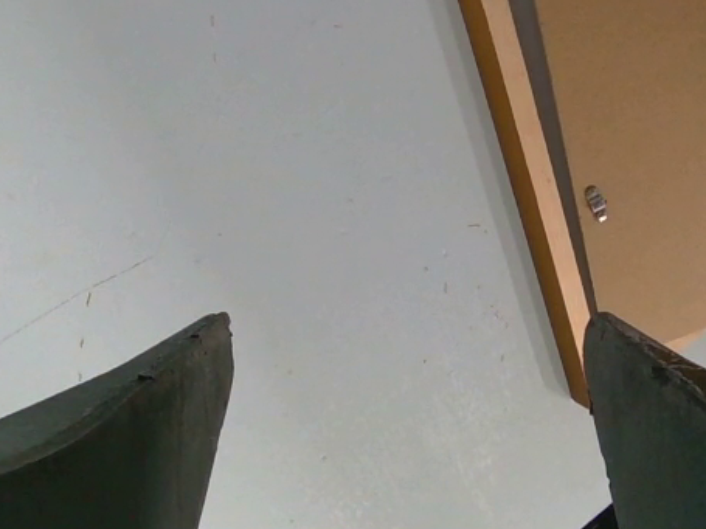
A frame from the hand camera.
Operator: Does the spot at pixel (312, 210) or the spot at pixel (456, 387) sit farther from the camera?
Robot: The spot at pixel (456, 387)
Operator: How far does the spot at pixel (641, 483) lie from the point of view of this shot?
Robot: 10.9cm
Operator: Tell me how far into the scene the spot at pixel (385, 120) sits, measured from the camera.
Robot: 32.8cm
